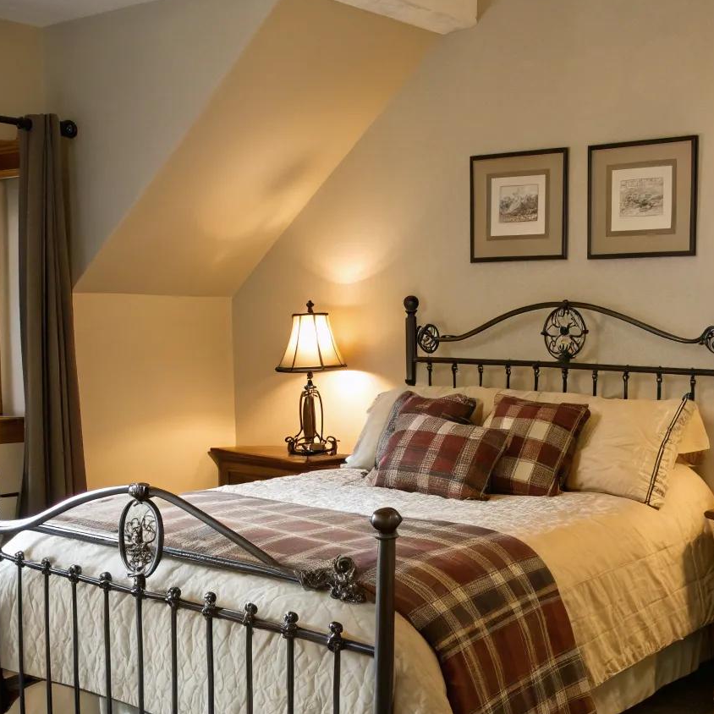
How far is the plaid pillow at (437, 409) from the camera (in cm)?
402.3
